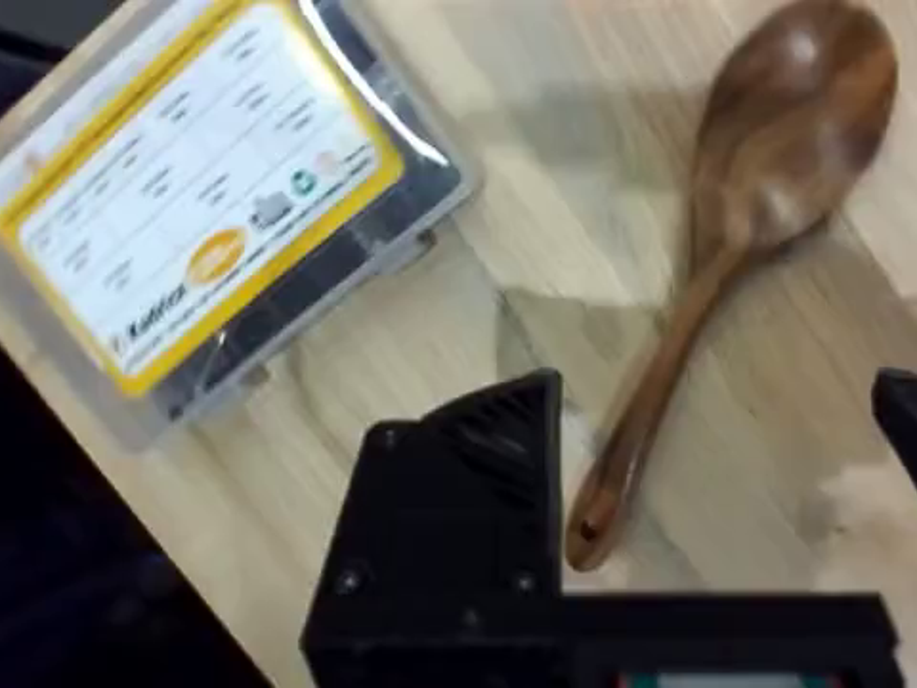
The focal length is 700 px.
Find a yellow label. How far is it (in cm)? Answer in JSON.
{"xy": [186, 192], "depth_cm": 28.3}
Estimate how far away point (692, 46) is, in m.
0.29
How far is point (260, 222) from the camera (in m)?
0.28
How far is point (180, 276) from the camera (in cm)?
29.0
